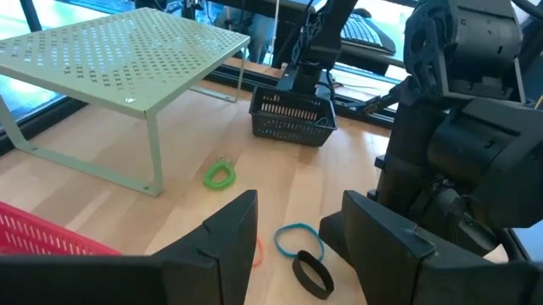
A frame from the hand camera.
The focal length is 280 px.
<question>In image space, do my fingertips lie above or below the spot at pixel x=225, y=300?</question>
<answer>above</answer>
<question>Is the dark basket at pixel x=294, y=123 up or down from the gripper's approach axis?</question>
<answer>down</answer>
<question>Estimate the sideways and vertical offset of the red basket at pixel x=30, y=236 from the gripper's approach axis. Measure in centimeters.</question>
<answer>23.0 to the left and 9.7 down</answer>
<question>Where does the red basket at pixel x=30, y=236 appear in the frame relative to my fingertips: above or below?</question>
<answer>below</answer>
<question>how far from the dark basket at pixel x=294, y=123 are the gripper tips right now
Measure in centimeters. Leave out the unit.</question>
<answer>36.5</answer>
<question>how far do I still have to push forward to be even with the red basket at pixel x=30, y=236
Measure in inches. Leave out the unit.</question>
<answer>4.2</answer>
